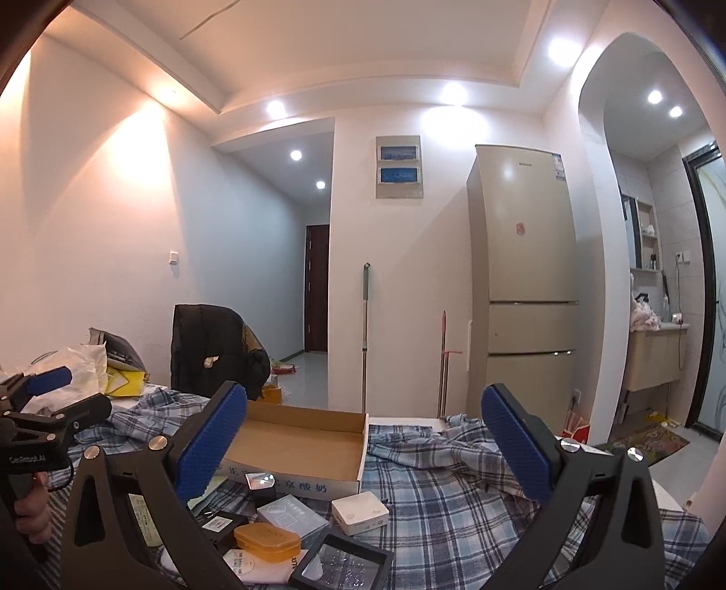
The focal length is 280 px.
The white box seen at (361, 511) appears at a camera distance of 23 cm.
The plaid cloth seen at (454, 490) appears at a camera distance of 28 cm.
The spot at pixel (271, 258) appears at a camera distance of 351 cm.
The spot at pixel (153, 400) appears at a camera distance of 43 cm.
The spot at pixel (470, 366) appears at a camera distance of 162 cm.
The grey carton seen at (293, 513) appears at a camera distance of 22 cm.
